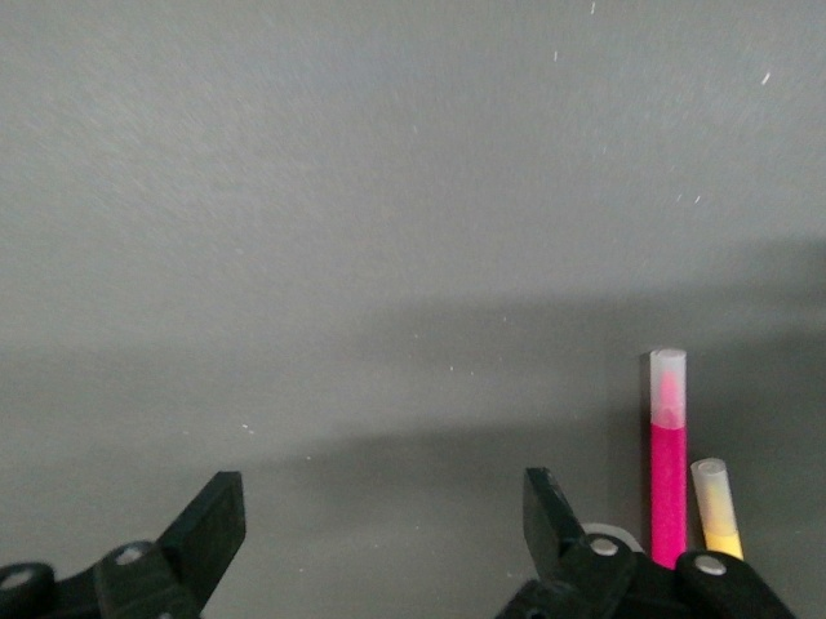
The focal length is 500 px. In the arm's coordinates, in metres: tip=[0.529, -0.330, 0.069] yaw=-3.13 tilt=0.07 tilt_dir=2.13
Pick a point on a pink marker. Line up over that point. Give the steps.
Pink marker: pixel (667, 471)
Where the gripper would land: (389, 421)
Error right in the picture ≈ 0.134 m
Error up in the picture ≈ -0.027 m
Picture right, in the arm's axes = (cos(yaw), sin(yaw)) = (cos(-3.13), sin(-3.13)) = (-1.000, -0.012)
Picture up, in the arm's axes = (-sin(yaw), cos(yaw)) = (0.012, -1.000)
Move = error right * picture right + error up * picture up = 0.134 * (-1.000, -0.012) + (-0.027) * (0.012, -1.000) = (-0.134, 0.025) m
Target = tip + move = (0.529, -0.330) + (-0.134, 0.025) = (0.395, -0.305) m
Distance to move = sqrt((-0.134)^2 + 0.025^2) = 0.136 m
Lined up to begin with (within 0.02 m)? 0.136 >= 0.02, so no
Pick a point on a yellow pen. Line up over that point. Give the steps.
Yellow pen: pixel (714, 497)
Where the gripper would land: (389, 421)
Error right in the picture ≈ 0.159 m
Error up in the picture ≈ -0.041 m
Picture right, in the arm's axes = (cos(yaw), sin(yaw)) = (cos(-3.13), sin(-3.13)) = (-1.000, -0.012)
Picture up, in the arm's axes = (-sin(yaw), cos(yaw)) = (0.012, -1.000)
Move = error right * picture right + error up * picture up = 0.159 * (-1.000, -0.012) + (-0.041) * (0.012, -1.000) = (-0.159, 0.039) m
Target = tip + move = (0.529, -0.330) + (-0.159, 0.039) = (0.370, -0.291) m
Distance to move = sqrt((-0.159)^2 + 0.039^2) = 0.164 m
Lined up to begin with (within 0.02 m)? 0.164 >= 0.02, so no
